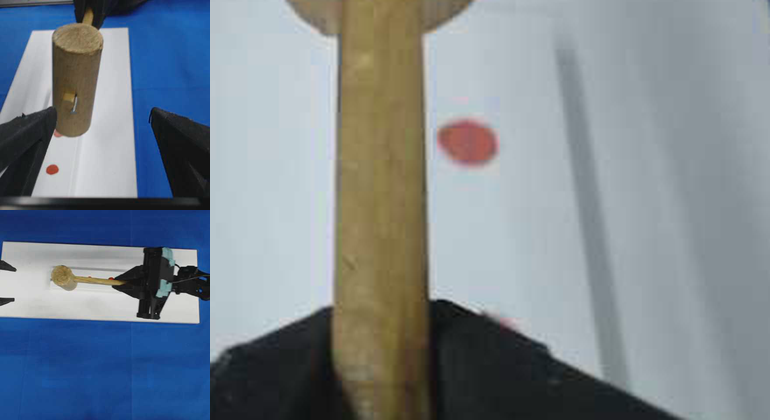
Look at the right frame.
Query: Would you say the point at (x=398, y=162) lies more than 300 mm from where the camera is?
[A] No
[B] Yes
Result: A
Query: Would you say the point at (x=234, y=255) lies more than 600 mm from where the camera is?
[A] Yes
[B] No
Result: B
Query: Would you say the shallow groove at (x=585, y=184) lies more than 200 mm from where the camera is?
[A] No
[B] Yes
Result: B
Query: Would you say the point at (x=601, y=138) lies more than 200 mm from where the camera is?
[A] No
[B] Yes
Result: B
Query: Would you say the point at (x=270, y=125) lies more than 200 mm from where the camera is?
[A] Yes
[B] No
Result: A
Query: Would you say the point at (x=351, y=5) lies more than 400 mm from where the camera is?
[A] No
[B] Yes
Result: A
